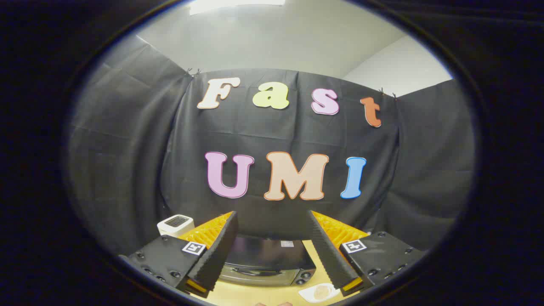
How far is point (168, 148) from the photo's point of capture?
0.779 meters

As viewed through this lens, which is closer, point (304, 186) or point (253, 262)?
point (253, 262)

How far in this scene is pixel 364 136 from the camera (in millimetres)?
786

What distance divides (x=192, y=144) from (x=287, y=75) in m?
0.855

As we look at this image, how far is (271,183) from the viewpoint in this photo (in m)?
0.764

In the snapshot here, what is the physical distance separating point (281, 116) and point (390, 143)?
837 mm

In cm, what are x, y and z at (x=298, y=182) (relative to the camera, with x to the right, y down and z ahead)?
(13.7, 15.0, 76.1)

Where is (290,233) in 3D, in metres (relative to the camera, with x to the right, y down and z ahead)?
(0.097, 0.539, 0.754)

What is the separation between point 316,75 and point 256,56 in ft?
3.746

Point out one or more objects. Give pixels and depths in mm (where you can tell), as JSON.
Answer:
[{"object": "wooden table", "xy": [255, 295]}, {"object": "black toaster oven", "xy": [265, 260], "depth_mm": 411}, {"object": "white slot toaster", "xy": [175, 225], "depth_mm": 503}]

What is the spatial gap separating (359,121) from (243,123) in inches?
30.19

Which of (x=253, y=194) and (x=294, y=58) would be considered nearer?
(x=253, y=194)

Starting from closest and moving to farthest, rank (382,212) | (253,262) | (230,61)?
(253,262) < (382,212) < (230,61)

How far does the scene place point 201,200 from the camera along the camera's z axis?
2.520 feet

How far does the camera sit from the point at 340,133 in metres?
0.785

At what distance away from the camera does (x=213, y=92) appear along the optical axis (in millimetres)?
823

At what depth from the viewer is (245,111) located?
0.804 m

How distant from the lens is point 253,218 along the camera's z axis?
75.7 cm
